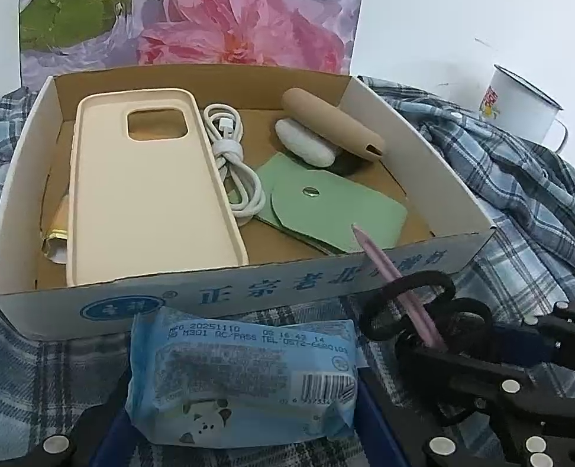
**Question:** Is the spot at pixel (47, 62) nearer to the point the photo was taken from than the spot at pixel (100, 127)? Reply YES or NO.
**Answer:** NO

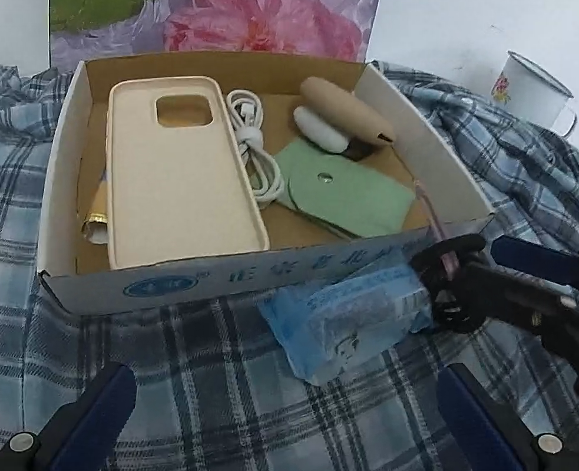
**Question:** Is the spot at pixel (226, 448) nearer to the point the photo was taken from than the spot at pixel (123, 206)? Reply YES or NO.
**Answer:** YES

